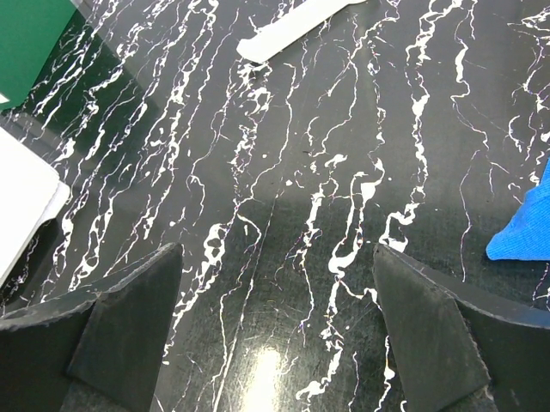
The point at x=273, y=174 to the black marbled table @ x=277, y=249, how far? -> 8.5 cm
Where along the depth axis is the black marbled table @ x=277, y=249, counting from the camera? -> 31.7 cm
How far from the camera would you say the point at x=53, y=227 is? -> 42.7 cm
